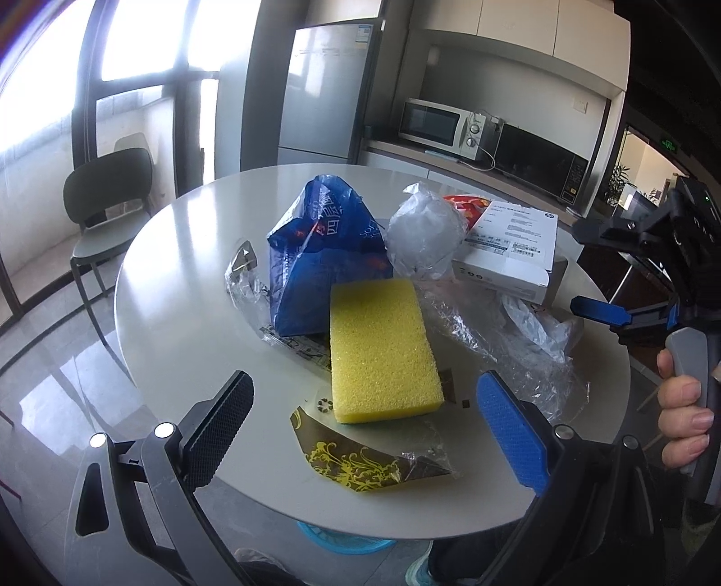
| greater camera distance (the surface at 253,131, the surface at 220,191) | The surface at 253,131 |
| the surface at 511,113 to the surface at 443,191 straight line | 113.8 cm |
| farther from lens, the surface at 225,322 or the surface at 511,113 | The surface at 511,113 |
